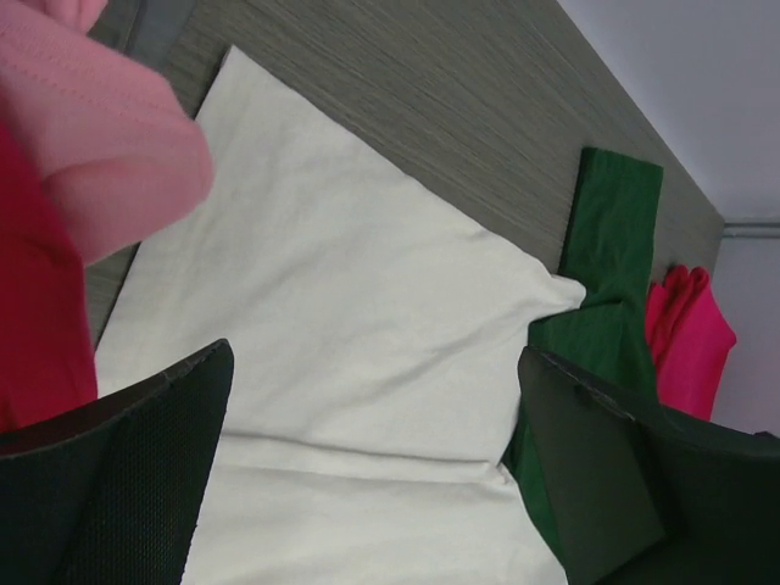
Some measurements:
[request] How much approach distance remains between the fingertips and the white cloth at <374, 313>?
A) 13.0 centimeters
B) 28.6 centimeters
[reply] A
